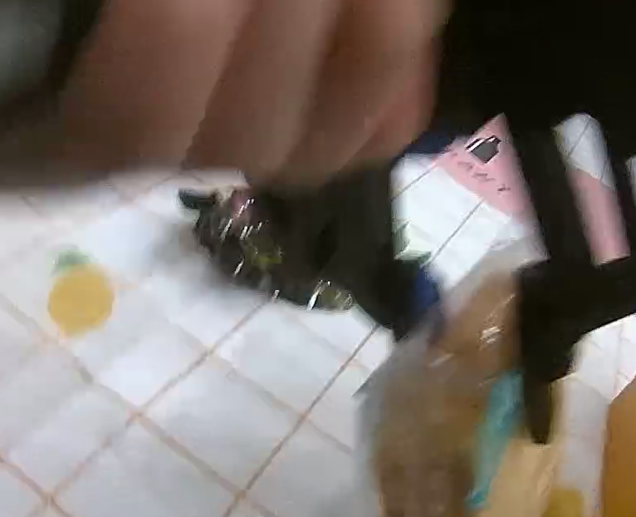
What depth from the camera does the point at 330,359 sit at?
0.939ft

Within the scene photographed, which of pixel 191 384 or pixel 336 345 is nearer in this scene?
pixel 191 384

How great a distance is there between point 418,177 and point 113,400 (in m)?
0.321

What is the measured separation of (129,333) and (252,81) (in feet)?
0.636

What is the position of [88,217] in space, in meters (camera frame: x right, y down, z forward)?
(-0.115, -0.024, 0.298)

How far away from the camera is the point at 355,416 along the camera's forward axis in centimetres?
26.1

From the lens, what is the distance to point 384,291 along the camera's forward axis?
0.170m

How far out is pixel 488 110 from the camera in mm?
124

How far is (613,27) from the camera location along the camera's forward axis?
0.101 meters

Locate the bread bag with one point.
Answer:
[452,471]

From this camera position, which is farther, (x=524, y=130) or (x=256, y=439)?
(x=256, y=439)

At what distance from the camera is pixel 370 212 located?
157 mm

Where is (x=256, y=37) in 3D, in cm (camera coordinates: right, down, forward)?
(-0.8, -2.8, 7.5)

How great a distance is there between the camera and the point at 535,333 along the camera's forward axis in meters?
0.140

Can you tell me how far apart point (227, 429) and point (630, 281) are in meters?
0.160

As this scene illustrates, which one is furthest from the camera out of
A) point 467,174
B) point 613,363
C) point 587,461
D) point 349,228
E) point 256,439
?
point 467,174

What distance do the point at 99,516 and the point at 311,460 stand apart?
0.088m

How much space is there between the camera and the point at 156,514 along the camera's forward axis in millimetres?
193
